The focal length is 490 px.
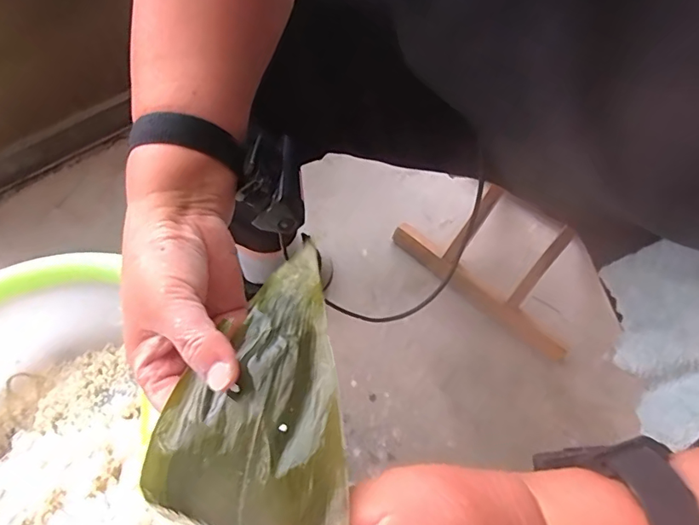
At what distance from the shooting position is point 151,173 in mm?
284

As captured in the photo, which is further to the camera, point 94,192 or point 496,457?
point 94,192

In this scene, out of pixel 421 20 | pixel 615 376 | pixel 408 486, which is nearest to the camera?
pixel 408 486

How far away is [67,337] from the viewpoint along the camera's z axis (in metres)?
0.501

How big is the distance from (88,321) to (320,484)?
1.226 feet

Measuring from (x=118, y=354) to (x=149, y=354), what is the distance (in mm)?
295

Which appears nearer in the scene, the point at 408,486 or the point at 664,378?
the point at 408,486

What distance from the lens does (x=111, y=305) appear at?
49.4cm

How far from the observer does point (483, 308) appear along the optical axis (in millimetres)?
812

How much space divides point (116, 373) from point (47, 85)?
0.798 metres

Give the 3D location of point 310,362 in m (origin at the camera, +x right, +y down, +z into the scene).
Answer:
(-0.021, 0.052, 0.262)

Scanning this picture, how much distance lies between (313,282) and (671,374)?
0.860 ft

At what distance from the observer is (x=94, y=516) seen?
409 mm

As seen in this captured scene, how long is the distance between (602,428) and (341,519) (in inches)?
26.08

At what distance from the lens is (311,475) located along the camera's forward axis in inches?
9.14

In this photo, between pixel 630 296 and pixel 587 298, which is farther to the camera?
pixel 587 298

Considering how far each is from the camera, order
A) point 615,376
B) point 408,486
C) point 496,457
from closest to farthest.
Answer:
point 408,486 → point 496,457 → point 615,376

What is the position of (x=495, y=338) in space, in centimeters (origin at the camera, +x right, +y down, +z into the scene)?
(22.5, 11.7, 79.4)

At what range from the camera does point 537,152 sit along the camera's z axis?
1.061ft

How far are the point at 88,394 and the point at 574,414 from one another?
0.658m

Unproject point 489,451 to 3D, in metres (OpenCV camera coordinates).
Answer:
(0.193, 0.263, 0.720)

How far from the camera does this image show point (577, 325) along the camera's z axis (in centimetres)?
80.2

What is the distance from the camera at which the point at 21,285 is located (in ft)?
1.451
